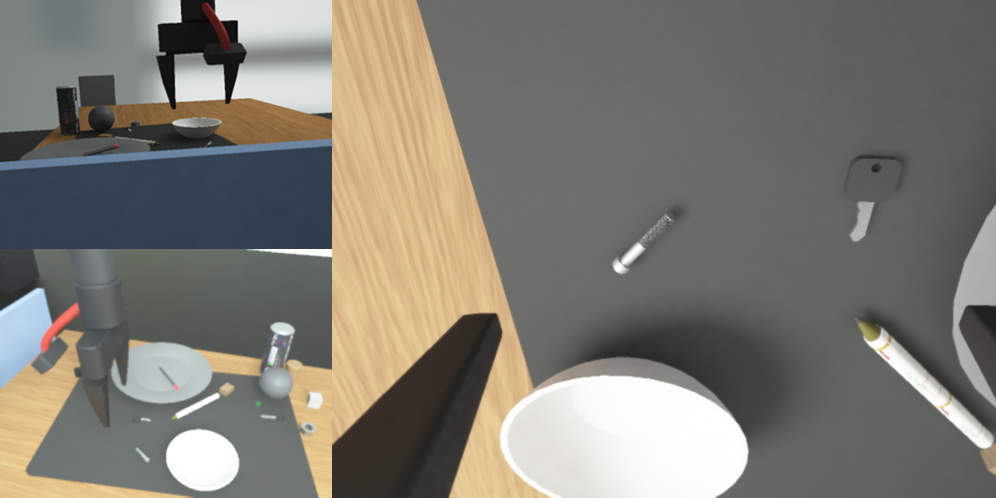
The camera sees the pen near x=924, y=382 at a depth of 26.5 cm.
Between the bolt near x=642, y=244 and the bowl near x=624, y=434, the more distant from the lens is the bowl.
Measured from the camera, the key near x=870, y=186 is 20.6 cm away.
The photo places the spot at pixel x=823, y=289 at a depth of 24.3 cm.
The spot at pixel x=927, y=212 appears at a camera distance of 21.5 cm.
